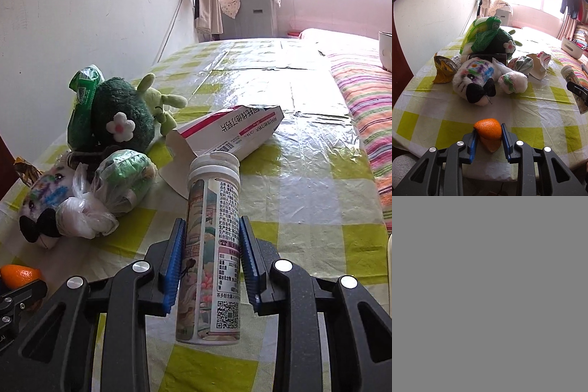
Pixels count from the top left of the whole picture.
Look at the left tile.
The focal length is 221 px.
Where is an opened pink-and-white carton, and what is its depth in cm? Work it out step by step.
Position in the image: (227, 138)
Edge pixels: (161, 176), (264, 105)
Span in pixels = sqrt((264 - 161)**2 + (176 - 105)**2) = 125 px
Real span ~ 14.1 cm
Distance = focal length * real span / span in pixels = 221 * 14.1 / 125 = 24.9 cm
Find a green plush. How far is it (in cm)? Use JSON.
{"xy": [123, 120], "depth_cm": 22.4}
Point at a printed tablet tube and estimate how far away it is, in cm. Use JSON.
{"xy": [213, 252], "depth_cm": 9.3}
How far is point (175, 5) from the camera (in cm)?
108.7
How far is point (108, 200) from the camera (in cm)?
18.1
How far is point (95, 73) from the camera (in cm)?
21.7
